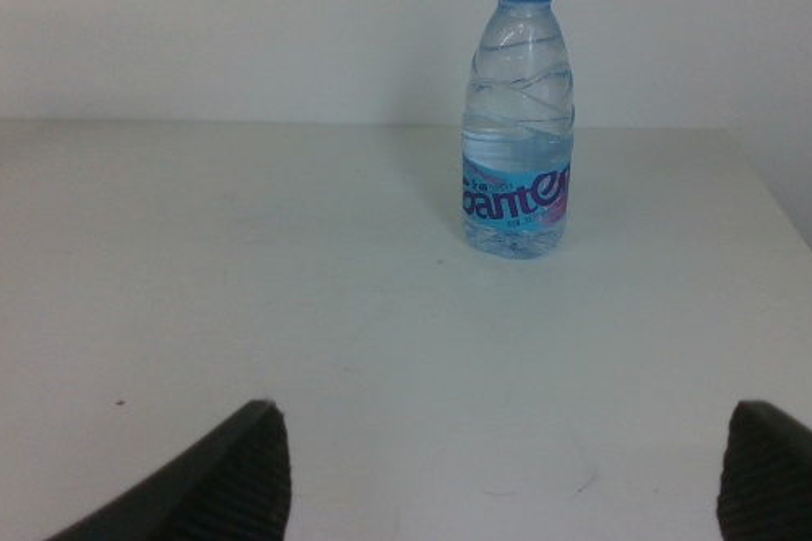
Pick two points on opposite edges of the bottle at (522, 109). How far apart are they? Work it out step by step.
True size ≈ 6.0 cm
Edge pixels: (466, 109), (572, 109)
Apparent size = 572 − 466 = 106 px
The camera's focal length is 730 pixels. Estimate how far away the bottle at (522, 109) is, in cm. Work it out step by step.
Depth = focal length × true size / apparent size = 730 × 6.0 / 106 = 41.3 cm
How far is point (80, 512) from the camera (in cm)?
29.3
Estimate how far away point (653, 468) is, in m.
0.312
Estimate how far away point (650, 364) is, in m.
0.371
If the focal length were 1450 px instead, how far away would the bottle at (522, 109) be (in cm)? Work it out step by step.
Depth = focal length × true size / apparent size = 1450 × 6.0 / 106 = 82.1 cm
